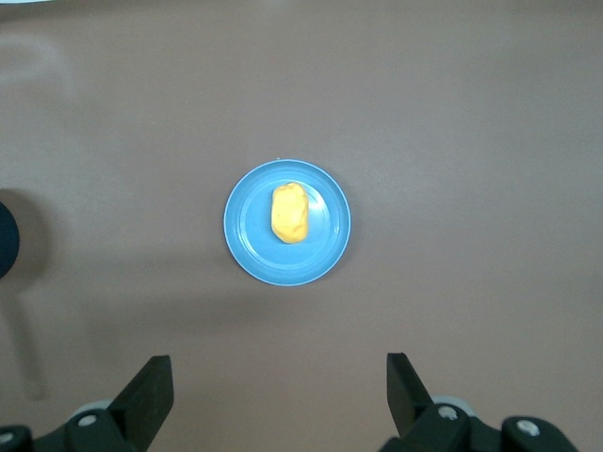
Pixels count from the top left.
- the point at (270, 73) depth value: 57.7 cm
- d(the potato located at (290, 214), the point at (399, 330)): 26.4 cm
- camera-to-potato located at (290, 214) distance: 54.3 cm
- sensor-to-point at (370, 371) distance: 59.8 cm
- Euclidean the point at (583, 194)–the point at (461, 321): 28.4 cm
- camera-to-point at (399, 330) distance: 59.4 cm
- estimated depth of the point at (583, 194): 58.2 cm
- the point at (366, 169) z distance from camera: 58.4 cm
